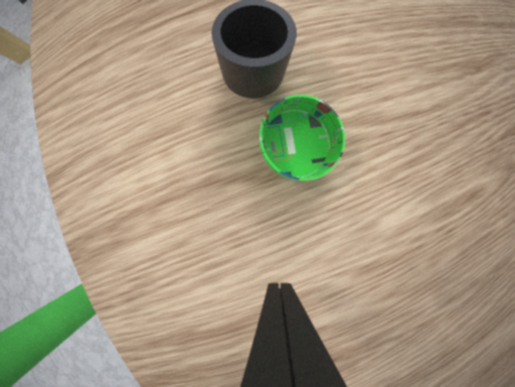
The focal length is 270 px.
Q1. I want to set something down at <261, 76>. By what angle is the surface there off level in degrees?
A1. 90

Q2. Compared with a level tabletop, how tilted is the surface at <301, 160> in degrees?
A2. 0

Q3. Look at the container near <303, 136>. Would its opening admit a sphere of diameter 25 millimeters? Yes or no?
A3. Yes

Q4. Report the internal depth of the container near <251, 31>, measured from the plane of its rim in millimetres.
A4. 48

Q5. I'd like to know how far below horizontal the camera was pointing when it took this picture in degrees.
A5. 88

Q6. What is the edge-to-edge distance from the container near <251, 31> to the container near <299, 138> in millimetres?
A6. 14

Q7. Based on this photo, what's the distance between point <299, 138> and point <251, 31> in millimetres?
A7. 80

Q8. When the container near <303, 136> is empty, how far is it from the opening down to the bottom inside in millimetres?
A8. 26

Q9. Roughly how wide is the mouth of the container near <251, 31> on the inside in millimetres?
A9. 37

